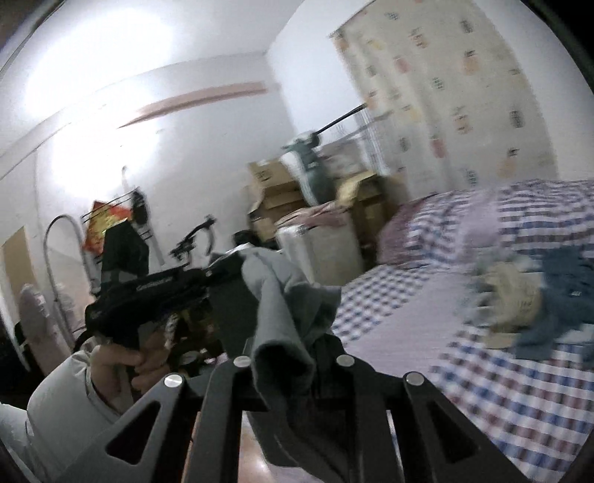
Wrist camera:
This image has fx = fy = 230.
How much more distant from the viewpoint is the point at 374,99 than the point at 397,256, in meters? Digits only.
0.29

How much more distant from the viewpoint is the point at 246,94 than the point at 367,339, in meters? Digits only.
1.24

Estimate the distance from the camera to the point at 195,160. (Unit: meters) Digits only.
1.68

